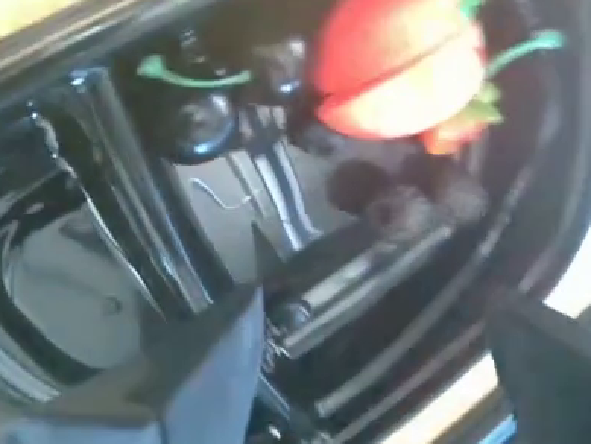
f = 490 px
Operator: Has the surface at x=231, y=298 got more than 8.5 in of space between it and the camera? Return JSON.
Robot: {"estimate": false}
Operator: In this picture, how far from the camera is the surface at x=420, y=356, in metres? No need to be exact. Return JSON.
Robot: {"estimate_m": 0.17}
